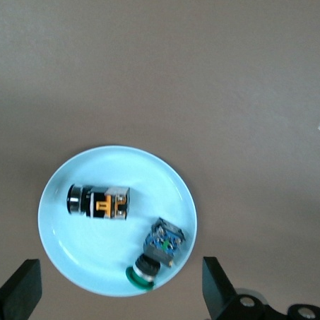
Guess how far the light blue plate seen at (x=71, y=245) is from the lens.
About 33.1 cm from the camera.
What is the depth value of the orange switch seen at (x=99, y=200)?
Estimated at 29.1 cm.
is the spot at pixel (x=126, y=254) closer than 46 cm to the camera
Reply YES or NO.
YES
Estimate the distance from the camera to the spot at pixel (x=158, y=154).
About 32.0 cm.
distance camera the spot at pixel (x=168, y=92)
30.8 cm, roughly.
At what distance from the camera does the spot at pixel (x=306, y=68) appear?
Close to 30.9 cm.
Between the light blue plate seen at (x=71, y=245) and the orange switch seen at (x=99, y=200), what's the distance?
Estimated: 8.6 cm.
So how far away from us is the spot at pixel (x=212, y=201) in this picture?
The spot at pixel (x=212, y=201) sits about 33.2 cm away.
